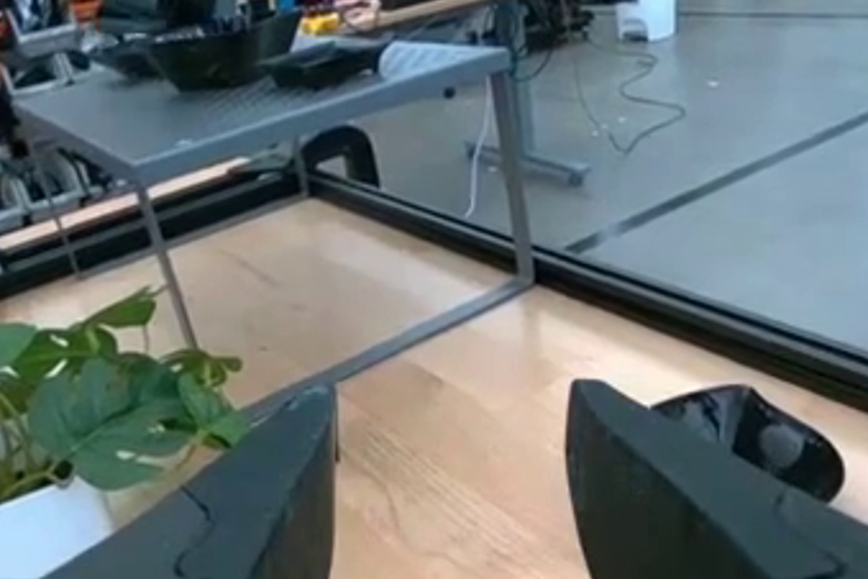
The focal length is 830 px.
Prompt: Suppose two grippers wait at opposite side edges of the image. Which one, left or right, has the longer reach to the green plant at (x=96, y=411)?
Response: Right

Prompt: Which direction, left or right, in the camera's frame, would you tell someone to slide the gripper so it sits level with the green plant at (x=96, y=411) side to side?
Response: Left

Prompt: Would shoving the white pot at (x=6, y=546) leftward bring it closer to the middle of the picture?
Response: No

